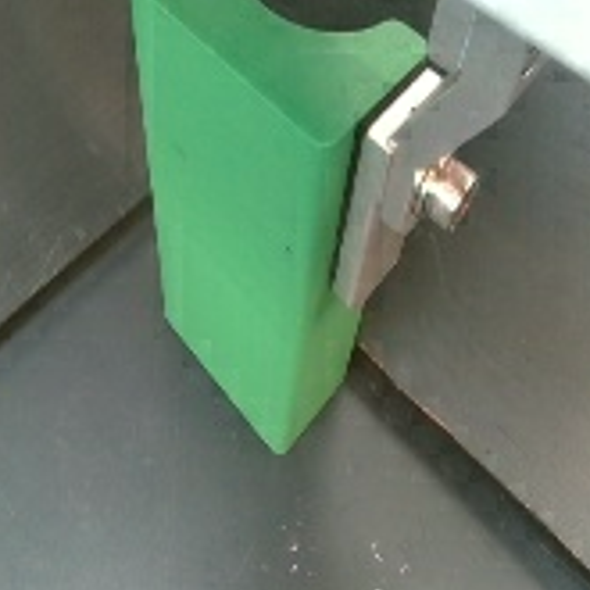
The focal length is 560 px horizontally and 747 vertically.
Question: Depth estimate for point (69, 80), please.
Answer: I'd estimate 19.3 cm.

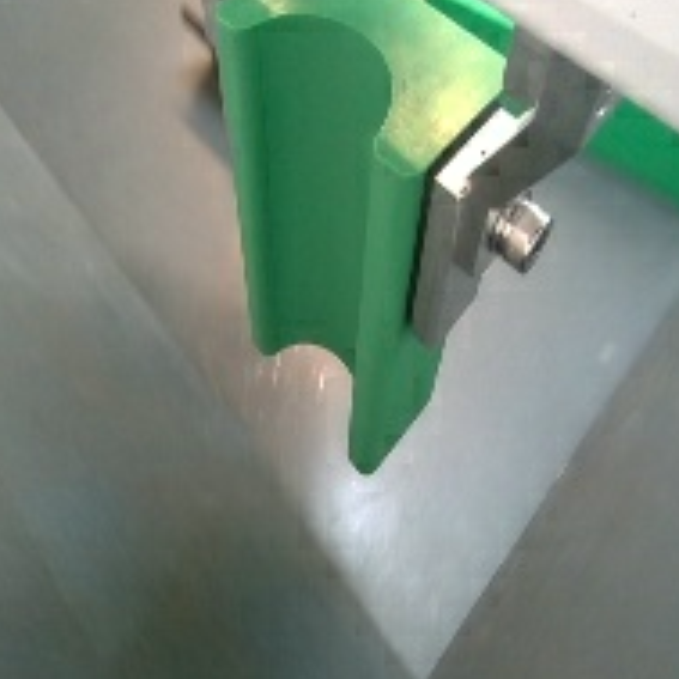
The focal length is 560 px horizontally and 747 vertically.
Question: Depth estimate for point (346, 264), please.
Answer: I'd estimate 16.9 cm.

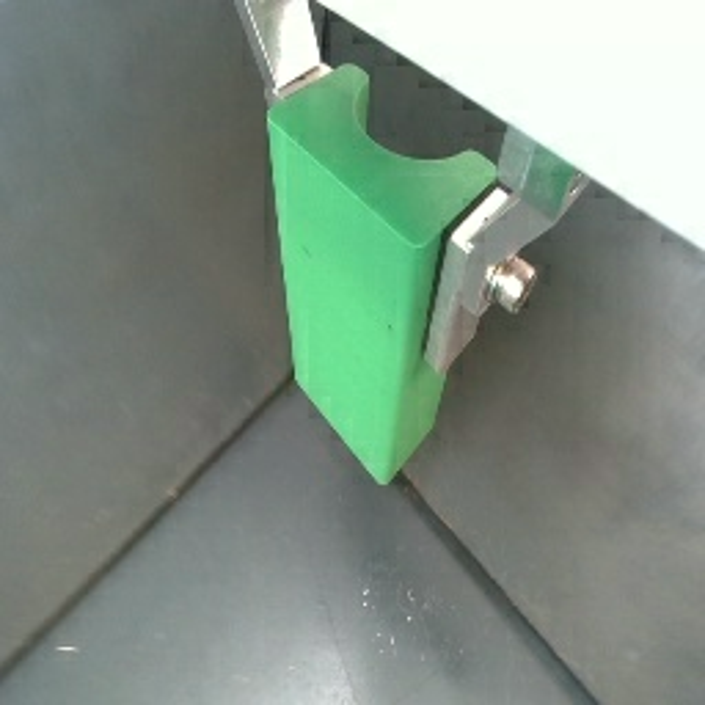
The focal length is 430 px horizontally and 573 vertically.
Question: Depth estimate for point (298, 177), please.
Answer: I'd estimate 13.6 cm.

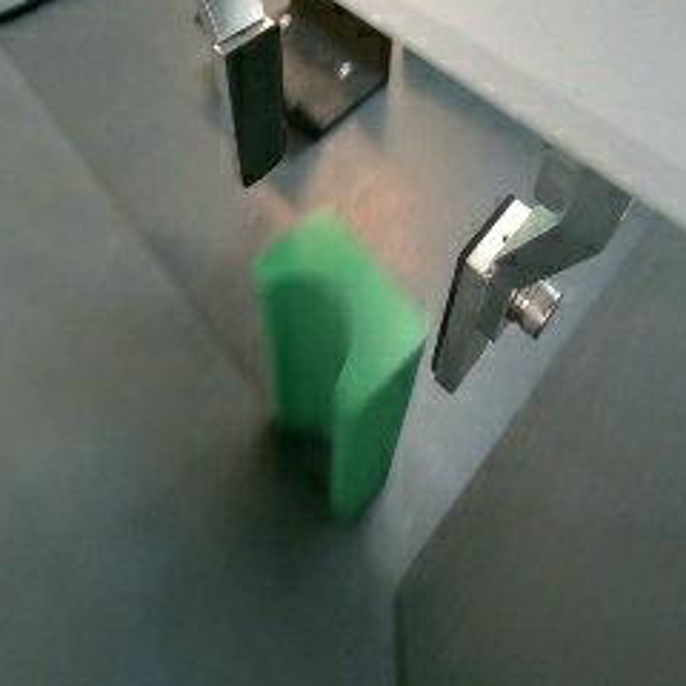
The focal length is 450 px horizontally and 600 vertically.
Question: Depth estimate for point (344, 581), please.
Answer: I'd estimate 18.9 cm.

